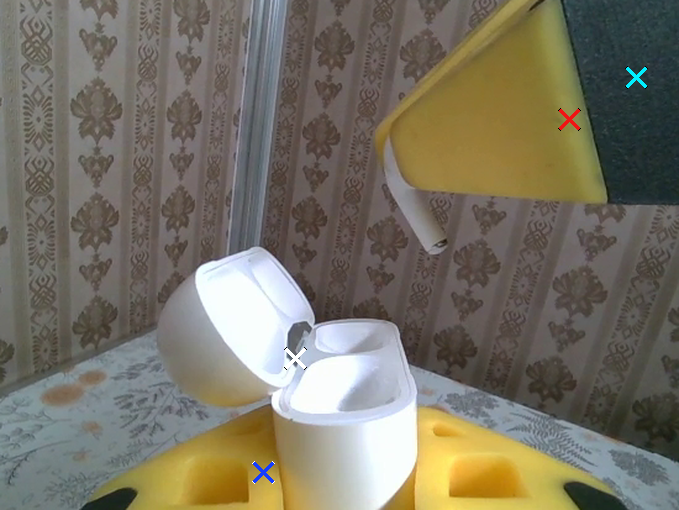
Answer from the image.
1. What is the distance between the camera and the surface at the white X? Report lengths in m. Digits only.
0.077
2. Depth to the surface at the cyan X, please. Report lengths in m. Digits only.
0.076
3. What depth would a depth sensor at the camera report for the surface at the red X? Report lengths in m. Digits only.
0.078
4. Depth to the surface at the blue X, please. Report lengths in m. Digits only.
0.066
